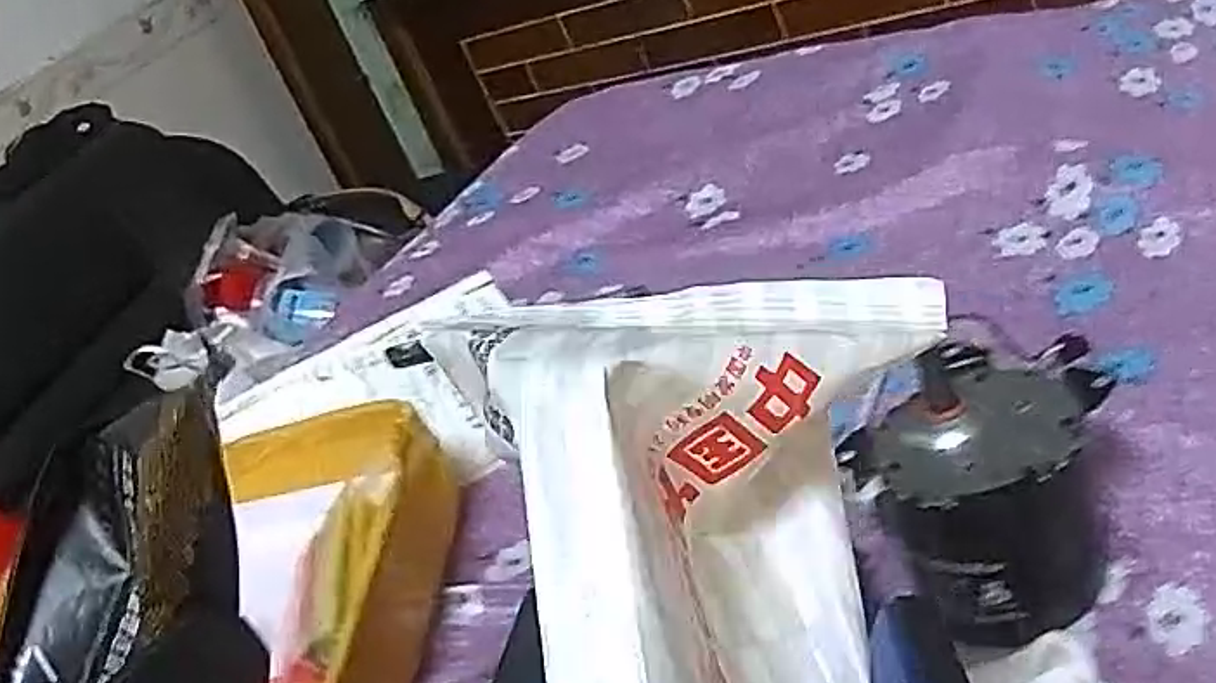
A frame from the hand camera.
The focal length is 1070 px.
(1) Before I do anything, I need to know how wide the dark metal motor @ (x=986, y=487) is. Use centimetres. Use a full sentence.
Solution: A gripper closing on the dark metal motor @ (x=986, y=487) needs an opening of about 6 centimetres.
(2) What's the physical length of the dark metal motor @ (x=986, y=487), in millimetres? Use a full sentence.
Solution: The object referred to as the dark metal motor @ (x=986, y=487) is roughly 83 millimetres long.
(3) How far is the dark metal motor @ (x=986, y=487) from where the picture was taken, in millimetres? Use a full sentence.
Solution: Relative to the camera, the dark metal motor @ (x=986, y=487) sits at a depth of 249 millimetres.
